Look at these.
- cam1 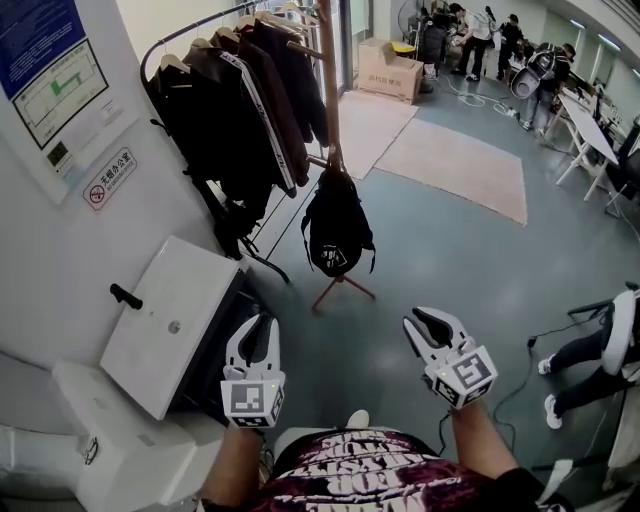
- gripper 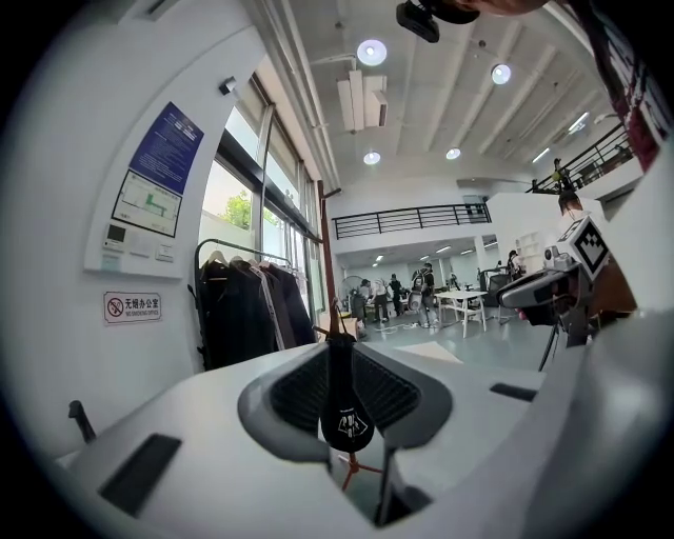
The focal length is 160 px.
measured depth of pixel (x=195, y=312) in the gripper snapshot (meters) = 0.57
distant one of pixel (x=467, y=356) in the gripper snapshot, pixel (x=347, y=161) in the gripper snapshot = pixel (x=347, y=161) in the gripper snapshot
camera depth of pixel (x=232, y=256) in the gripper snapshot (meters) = 0.91
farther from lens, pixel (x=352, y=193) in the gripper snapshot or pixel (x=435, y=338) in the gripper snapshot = pixel (x=352, y=193) in the gripper snapshot
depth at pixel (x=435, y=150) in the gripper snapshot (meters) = 4.31
